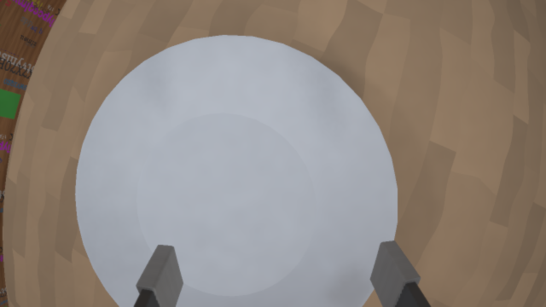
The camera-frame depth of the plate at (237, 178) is 158 mm.
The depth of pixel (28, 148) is 177 mm.
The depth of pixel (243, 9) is 169 mm.
